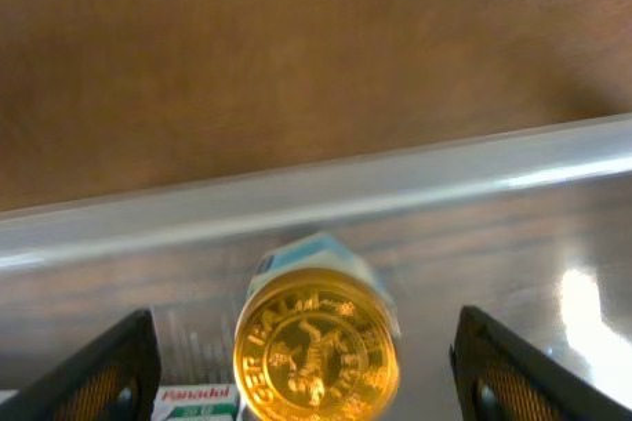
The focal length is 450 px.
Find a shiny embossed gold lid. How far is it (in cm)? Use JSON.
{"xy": [313, 356], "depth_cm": 10.4}
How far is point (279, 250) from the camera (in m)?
0.157
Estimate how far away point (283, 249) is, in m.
0.157
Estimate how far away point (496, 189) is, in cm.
15.7
